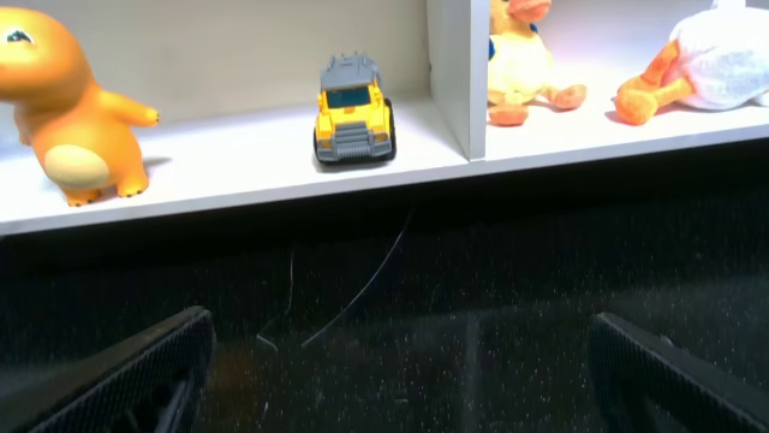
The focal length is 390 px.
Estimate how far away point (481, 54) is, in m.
0.254
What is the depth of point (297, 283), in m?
0.350
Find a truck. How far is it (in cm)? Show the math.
Position in the image: (353, 134)
Endpoints: (348, 55), (356, 160)
Size in pixels = sqrt((356 - 348)^2 + (160 - 55)^2) = 105 px
Actual size ≈ 8.4 cm
Distance from the camera = focal length * actual size / size in pixels = 390 * 8.4 / 105 = 31.2 cm
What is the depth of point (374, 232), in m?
0.403
